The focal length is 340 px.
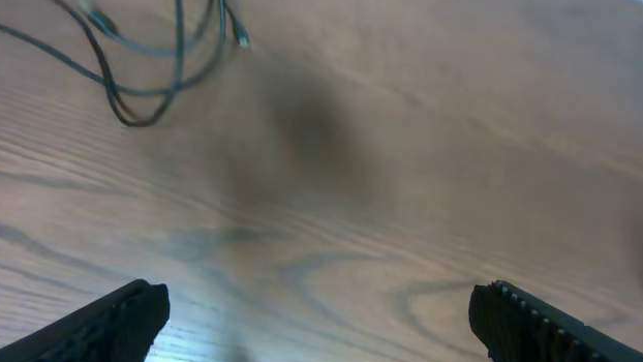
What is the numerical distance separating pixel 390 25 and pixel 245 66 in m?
0.191

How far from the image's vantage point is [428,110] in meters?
0.396

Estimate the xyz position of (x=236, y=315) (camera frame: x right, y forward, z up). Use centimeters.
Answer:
(-7.5, 29.5, -11.9)

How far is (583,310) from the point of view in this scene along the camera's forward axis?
37.8cm

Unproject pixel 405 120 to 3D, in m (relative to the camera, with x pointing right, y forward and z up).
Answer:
(0.097, 0.385, 0.069)

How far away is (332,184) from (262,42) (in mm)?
174

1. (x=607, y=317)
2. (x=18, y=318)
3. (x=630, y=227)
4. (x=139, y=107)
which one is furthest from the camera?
(x=630, y=227)

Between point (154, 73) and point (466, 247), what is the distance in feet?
1.216

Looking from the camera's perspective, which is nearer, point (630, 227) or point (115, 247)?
point (115, 247)

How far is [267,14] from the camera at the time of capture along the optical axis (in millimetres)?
378

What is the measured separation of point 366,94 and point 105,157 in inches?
10.62

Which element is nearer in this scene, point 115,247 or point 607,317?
point 115,247

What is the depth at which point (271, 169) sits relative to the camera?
33.4 cm

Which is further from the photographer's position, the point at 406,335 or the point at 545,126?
the point at 545,126

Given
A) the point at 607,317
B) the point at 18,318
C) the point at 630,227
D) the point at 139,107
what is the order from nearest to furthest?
the point at 18,318 < the point at 139,107 < the point at 607,317 < the point at 630,227

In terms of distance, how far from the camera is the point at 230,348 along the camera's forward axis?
0.943 feet

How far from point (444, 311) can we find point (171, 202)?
0.942ft

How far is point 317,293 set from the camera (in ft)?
1.035

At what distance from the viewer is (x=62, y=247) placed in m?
0.276

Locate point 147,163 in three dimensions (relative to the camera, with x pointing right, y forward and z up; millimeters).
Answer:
(-160, 308, 16)

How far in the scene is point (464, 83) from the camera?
420mm

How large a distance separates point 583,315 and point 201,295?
414 millimetres

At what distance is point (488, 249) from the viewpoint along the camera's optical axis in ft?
1.210
